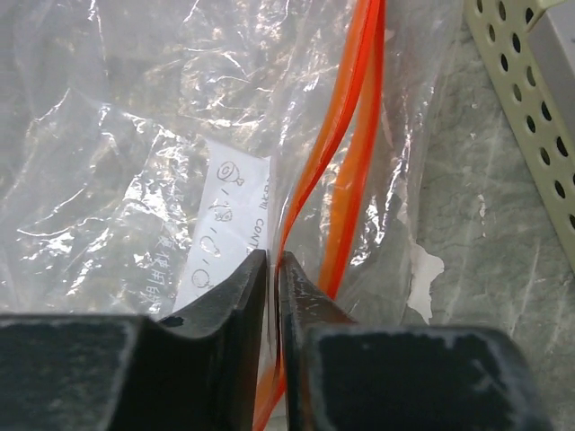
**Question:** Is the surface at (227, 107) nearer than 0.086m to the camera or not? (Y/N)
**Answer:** N

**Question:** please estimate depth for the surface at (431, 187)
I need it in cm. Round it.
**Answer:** About 18cm from the camera.

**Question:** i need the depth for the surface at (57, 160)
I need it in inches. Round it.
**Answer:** Its depth is about 9in.

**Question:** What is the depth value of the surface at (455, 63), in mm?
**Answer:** The camera is 177mm from the surface at (455, 63).

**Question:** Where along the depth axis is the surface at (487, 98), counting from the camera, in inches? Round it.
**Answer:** 7in from the camera.

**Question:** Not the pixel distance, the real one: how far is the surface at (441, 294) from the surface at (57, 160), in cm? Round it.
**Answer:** I get 25cm.

